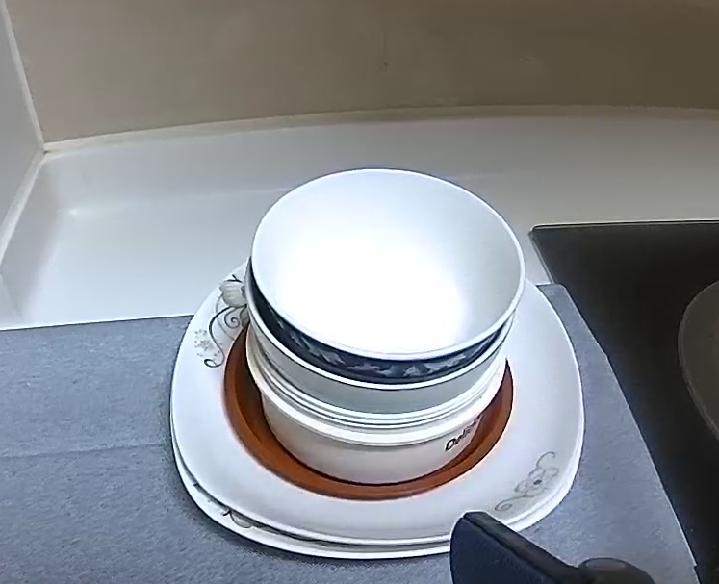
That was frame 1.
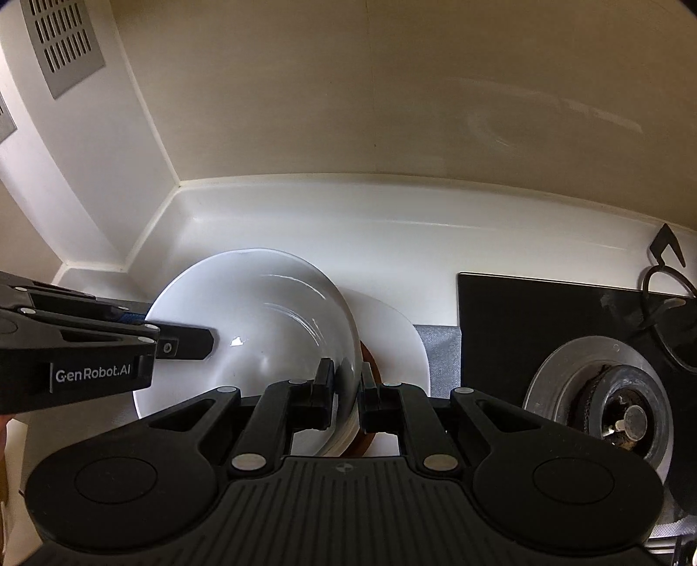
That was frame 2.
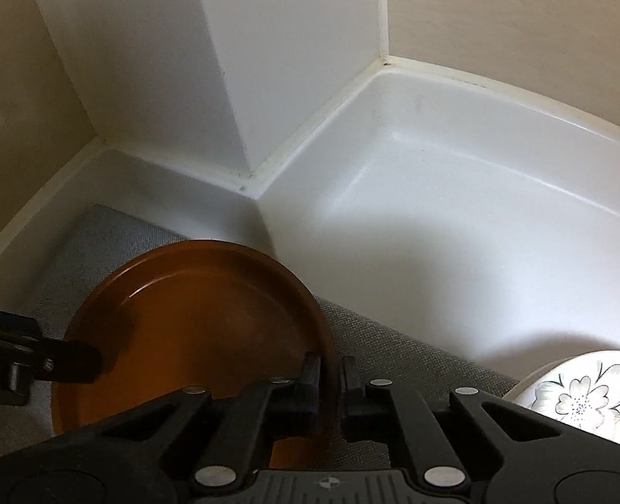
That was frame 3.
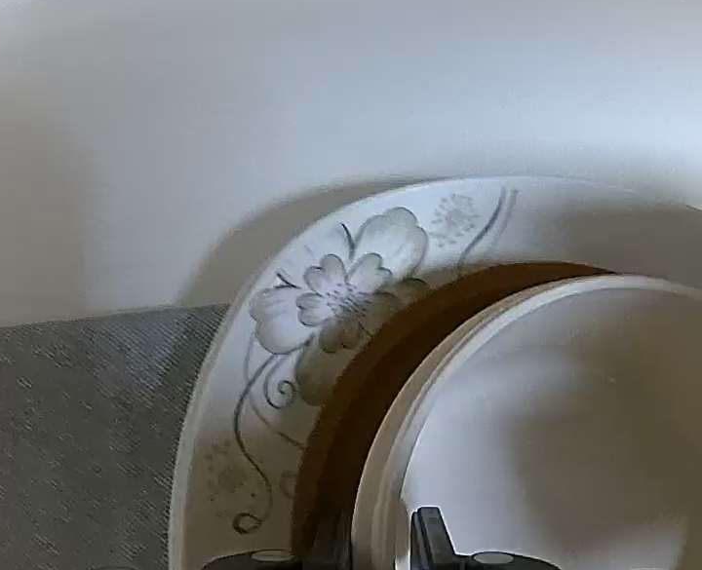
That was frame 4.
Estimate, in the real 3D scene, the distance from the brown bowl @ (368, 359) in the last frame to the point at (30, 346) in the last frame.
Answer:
roughly 10.4 cm
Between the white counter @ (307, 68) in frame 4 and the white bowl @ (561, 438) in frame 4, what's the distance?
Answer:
roughly 16.2 cm
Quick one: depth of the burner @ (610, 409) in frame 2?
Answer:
roughly 19.2 cm
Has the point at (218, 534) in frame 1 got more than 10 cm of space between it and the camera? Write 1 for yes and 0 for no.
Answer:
1
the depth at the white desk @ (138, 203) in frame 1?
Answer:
roughly 56.7 cm
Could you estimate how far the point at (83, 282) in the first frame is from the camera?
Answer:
roughly 48.7 cm
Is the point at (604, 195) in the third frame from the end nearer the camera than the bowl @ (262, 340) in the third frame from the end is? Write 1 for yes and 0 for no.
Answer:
0
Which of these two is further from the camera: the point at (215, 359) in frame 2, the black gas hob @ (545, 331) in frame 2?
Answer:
the black gas hob @ (545, 331) in frame 2
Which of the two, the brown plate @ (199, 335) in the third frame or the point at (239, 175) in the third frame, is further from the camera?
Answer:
the point at (239, 175) in the third frame
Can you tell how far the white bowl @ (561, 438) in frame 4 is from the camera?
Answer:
roughly 18.7 cm
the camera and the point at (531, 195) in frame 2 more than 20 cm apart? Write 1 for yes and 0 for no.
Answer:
1
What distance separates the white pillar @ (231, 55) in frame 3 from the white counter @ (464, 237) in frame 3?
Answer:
roughly 15.6 cm
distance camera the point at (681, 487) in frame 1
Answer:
roughly 35.1 cm
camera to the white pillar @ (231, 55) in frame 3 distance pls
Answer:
roughly 16.0 cm
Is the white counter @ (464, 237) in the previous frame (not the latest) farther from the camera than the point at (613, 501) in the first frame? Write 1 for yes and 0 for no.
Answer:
0
